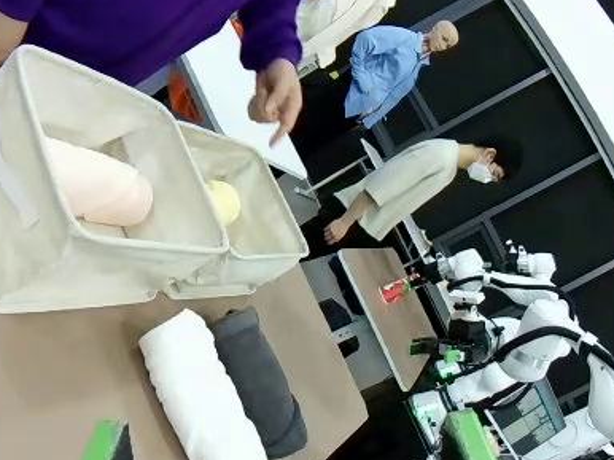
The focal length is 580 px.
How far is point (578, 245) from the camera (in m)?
3.880
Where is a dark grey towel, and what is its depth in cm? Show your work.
Pixel: (247, 358)
Edges: (227, 313), (292, 452)
Span in the image = sqrt((292 - 227)^2 + (452 - 313)^2) = 153 px
True span ≈ 20.4 cm
Distance from the camera = focal length * true span / span in the image = 580 * 20.4 / 153 = 77.3 cm
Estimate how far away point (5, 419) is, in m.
0.447
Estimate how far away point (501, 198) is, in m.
4.111
